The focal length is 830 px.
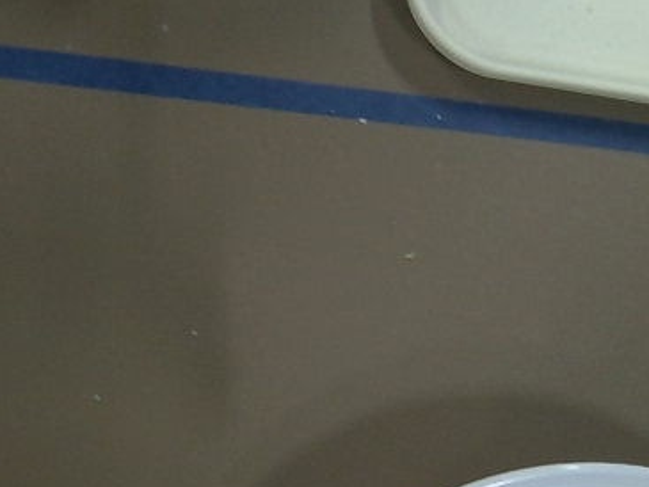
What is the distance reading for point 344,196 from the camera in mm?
269

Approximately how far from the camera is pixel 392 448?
0.860ft

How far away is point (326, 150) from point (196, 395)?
89 mm

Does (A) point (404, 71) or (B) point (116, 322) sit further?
(A) point (404, 71)

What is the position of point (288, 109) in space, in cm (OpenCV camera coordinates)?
(-1.2, -4.3, 26.8)

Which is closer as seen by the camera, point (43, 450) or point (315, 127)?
point (43, 450)

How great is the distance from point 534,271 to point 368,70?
3.35 inches

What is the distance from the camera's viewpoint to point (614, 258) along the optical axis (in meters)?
0.281

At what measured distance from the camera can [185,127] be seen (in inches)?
10.35

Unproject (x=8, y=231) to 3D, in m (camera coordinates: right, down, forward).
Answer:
(-0.098, -0.004, 0.252)

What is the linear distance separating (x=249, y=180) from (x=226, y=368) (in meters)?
0.060

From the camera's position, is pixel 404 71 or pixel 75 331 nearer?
pixel 75 331

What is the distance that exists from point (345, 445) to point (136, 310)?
0.079 meters

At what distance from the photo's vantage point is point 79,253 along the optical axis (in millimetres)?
255

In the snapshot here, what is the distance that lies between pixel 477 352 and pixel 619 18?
0.120 m

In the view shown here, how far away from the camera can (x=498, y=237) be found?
27.5 cm

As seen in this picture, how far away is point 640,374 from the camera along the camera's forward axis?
27.8 cm

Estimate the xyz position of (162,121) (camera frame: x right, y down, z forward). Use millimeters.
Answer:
(-51, -38, 262)

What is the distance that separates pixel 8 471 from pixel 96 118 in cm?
11.3

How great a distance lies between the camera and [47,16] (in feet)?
0.852

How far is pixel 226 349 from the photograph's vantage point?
25.8cm
